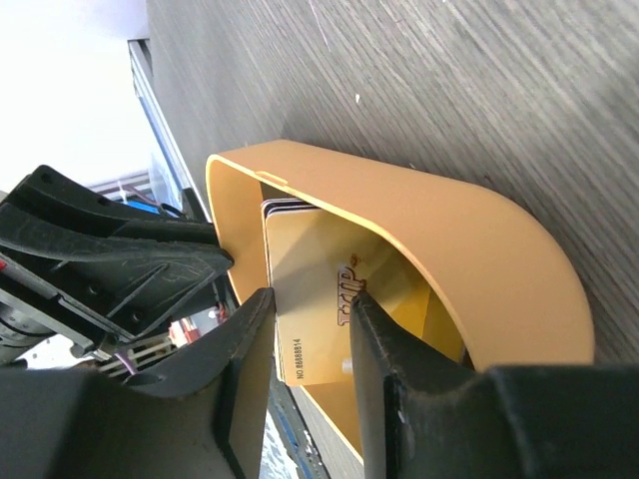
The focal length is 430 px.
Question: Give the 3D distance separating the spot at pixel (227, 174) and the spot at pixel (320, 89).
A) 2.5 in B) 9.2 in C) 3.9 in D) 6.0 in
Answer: A

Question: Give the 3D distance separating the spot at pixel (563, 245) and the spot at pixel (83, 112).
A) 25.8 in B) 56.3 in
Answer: A

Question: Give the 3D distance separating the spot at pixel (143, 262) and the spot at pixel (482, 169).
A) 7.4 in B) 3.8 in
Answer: A

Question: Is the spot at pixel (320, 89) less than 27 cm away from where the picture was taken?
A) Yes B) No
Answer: A

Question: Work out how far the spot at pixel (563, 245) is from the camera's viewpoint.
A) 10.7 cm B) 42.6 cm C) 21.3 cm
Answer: A

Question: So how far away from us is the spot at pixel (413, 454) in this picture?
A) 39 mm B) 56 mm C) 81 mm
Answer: B

